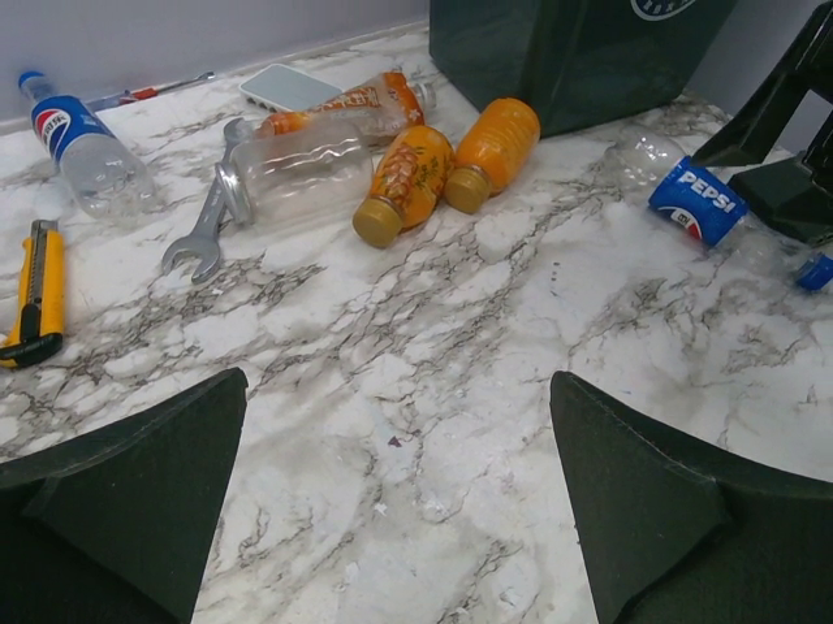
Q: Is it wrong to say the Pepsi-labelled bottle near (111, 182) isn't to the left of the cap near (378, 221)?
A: Yes.
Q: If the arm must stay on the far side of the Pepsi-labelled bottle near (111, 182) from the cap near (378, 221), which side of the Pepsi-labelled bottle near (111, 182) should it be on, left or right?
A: Left.
